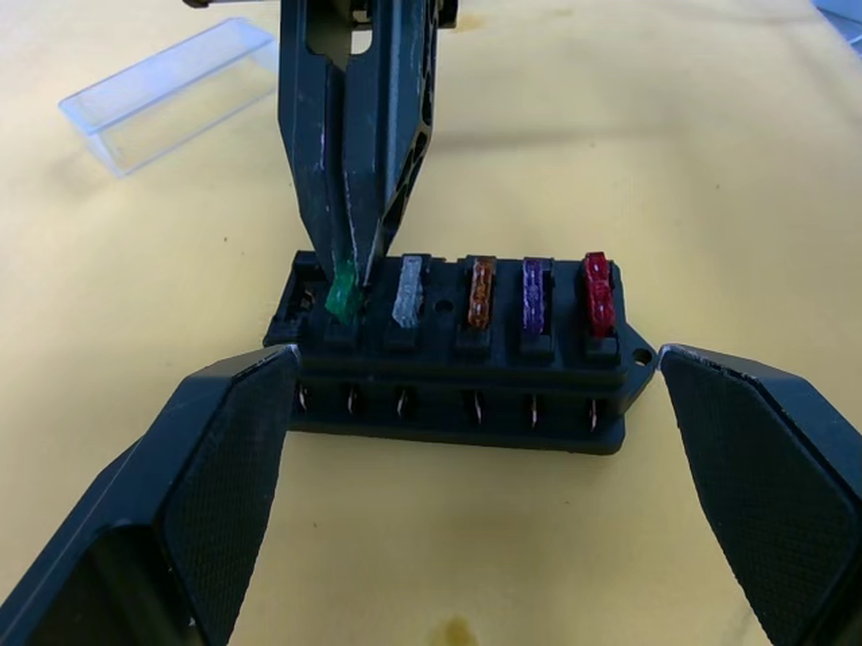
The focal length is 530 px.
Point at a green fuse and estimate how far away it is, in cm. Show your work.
Pixel: (345, 296)
Edge pixels: (338, 319), (353, 266)
Apparent size = sqrt((353 - 338)**2 + (319 - 266)**2) = 55 px
Physical size ~ 1.4 cm
Distance = focal length * physical size / apparent size = 530 * 1.4 / 55 = 13.5 cm
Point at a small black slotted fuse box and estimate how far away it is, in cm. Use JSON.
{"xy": [516, 353], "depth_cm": 12.6}
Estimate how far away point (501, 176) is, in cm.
20.2
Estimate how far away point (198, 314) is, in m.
0.177
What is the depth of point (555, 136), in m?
0.214
